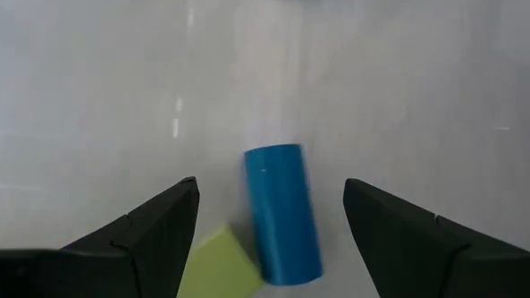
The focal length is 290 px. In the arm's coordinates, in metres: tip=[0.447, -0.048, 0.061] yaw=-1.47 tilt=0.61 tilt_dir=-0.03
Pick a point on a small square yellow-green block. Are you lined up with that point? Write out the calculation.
Small square yellow-green block: pixel (221, 276)
Where the gripper would land if it went straight down: (265, 193)
Error right in the picture ~ -0.019 m
Error up in the picture ~ -0.034 m
Picture right, in the arm's axes = (cos(yaw), sin(yaw)) = (cos(-1.47), sin(-1.47)) = (0.101, -0.995)
Picture up, in the arm's axes = (-sin(yaw), cos(yaw)) = (0.995, 0.101)
Move = error right * picture right + error up * picture up = -0.019 * (0.101, -0.995) + (-0.034) * (0.995, 0.101) = (-0.036, 0.015) m
Goal = tip + move = (0.447, -0.048) + (-0.036, 0.015) = (0.411, -0.033) m
Distance to move = sqrt((-0.036)**2 + 0.015**2) = 0.039 m
Lined up (within 0.02 m)? 0.039 >= 0.02, so no
